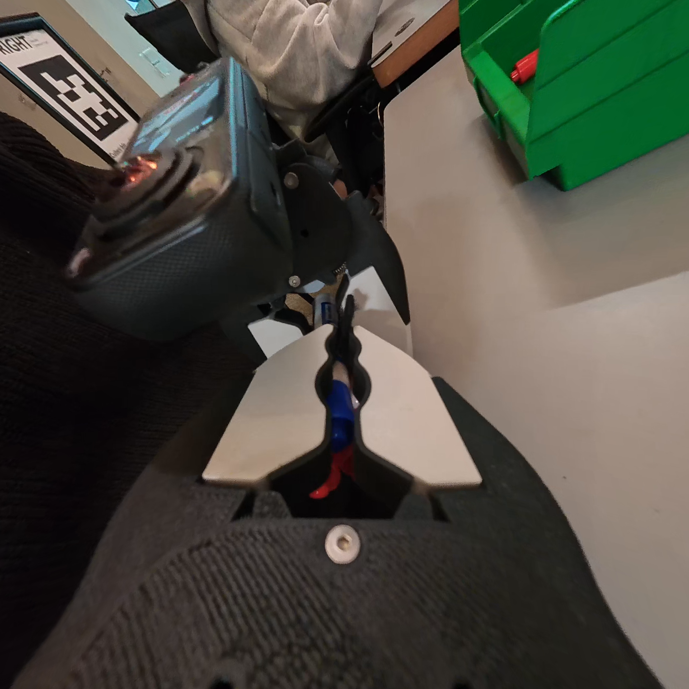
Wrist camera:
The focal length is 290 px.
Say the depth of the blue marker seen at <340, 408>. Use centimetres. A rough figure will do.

10

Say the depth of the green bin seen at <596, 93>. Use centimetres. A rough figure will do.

15

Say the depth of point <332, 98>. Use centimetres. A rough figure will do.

71

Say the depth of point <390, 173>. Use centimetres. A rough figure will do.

36

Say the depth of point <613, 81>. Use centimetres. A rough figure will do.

14

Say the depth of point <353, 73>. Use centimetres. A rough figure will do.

67

